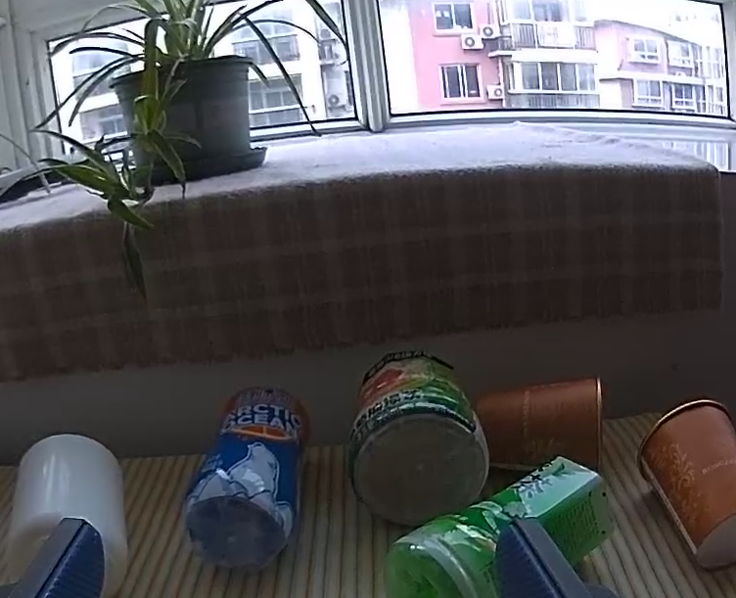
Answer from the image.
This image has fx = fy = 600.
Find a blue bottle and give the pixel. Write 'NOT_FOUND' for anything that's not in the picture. column 249, row 492
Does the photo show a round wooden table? nope
